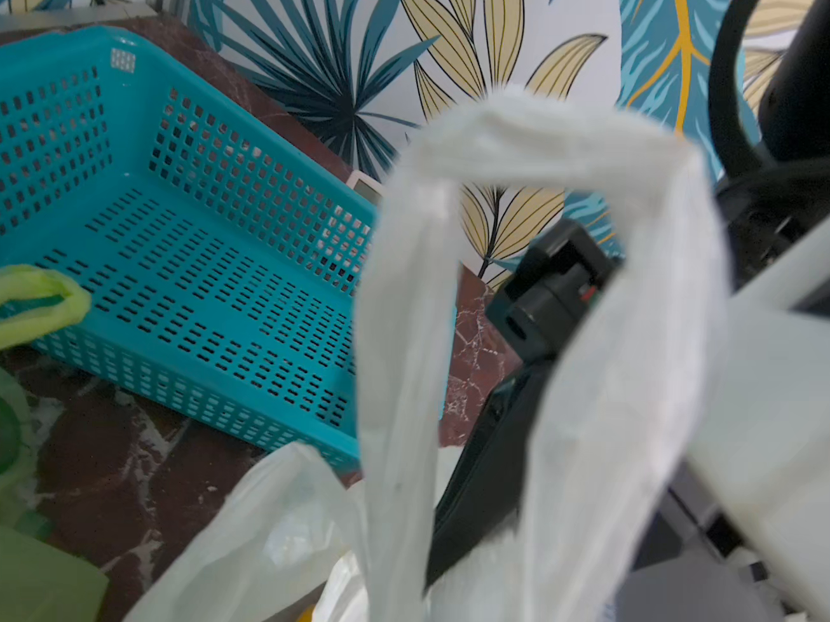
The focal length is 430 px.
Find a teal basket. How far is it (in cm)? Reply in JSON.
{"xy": [58, 151], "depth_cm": 32.6}
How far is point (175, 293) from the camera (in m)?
0.374
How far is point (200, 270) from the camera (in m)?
0.400
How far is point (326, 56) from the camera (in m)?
0.612
